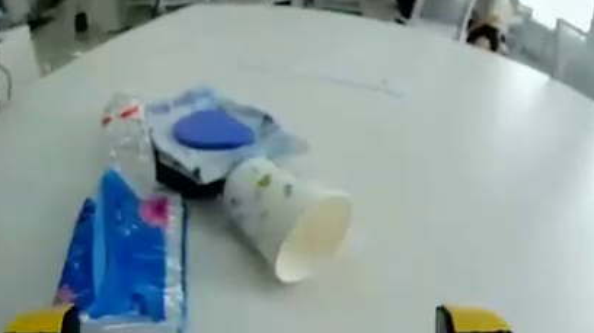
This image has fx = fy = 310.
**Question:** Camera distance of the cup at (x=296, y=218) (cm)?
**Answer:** 18.0 centimeters from the camera.

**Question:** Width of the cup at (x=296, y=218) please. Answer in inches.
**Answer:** It's about 2.2 inches across.

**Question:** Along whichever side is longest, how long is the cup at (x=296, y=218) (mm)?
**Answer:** around 93 millimeters

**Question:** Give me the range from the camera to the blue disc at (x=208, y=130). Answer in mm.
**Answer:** Looks like 317 millimeters.

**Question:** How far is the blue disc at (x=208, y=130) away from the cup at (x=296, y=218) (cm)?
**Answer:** ~17.1 centimeters

